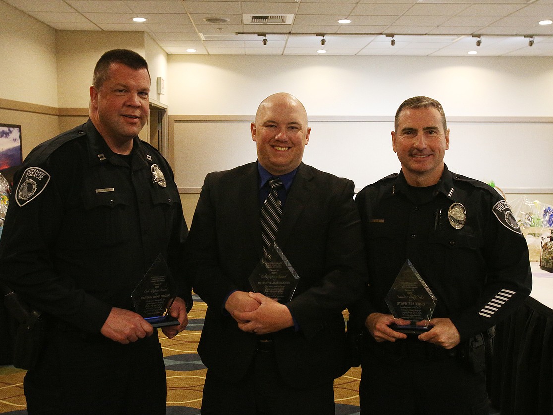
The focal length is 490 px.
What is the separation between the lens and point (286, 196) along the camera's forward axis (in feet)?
6.20

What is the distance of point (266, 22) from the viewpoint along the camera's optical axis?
6.16 meters

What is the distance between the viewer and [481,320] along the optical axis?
177 cm

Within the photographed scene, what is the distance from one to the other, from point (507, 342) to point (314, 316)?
5.61 feet

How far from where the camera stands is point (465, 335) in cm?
176

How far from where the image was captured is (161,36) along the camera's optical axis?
695 cm

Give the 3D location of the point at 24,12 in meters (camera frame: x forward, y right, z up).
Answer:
(5.63, -2.88, 2.22)

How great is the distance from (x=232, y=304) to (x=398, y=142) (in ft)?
2.96

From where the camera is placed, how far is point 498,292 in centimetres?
181

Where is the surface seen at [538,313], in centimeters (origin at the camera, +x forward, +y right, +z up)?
(258, 136, -55)

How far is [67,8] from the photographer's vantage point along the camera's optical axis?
5462 millimetres

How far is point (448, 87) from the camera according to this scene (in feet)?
28.1

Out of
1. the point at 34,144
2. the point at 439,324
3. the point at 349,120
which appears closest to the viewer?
the point at 439,324

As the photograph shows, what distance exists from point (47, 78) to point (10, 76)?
1048mm

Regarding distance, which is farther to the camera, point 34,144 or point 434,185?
point 34,144

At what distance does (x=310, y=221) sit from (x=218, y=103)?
6.99 metres

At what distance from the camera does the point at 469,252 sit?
1.86 meters

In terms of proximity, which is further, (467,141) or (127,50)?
(467,141)

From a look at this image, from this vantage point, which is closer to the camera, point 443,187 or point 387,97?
point 443,187

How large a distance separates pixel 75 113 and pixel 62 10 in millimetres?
1502

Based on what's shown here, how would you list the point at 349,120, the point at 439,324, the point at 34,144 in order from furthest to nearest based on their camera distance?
the point at 349,120, the point at 34,144, the point at 439,324

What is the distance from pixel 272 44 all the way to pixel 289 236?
6309 mm

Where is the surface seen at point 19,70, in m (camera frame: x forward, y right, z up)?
(5.55, -2.89, 1.54)
